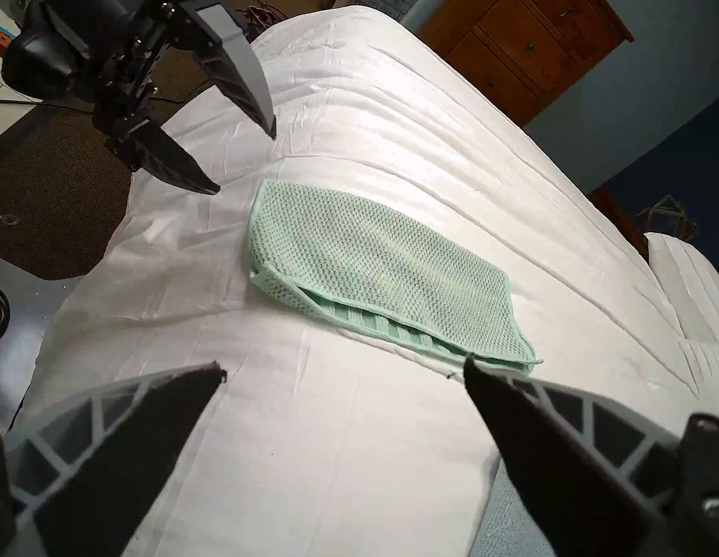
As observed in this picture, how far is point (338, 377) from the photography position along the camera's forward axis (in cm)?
24.7

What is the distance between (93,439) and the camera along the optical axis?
2.60 inches

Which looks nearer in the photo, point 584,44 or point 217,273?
point 217,273

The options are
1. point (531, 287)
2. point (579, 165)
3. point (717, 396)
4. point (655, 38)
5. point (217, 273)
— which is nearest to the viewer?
point (217, 273)

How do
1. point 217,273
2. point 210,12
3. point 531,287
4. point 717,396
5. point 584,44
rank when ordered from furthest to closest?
point 584,44
point 717,396
point 531,287
point 217,273
point 210,12

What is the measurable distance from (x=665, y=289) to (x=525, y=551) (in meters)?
1.491

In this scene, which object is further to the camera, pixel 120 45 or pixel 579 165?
pixel 579 165

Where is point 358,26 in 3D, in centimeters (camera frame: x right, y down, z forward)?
(0.0, -47.9, 69.7)

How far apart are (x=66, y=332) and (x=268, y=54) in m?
0.609

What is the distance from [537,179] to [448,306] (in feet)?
1.963

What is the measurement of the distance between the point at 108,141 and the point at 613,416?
13.21 inches

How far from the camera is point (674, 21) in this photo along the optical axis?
1777mm

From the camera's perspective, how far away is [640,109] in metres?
2.207

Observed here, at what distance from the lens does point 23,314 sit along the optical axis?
0.676m

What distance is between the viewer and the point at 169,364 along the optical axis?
0.266 m

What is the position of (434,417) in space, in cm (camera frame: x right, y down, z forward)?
(5.2, 9.5, 26.7)

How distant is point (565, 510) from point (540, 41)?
197.3 cm

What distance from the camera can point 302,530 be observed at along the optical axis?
0.613 feet

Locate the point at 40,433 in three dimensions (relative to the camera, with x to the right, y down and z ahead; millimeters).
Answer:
(-60, 30, 64)

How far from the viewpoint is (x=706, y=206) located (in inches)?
77.25

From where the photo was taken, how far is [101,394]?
0.079 m

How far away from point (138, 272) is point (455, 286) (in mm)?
323
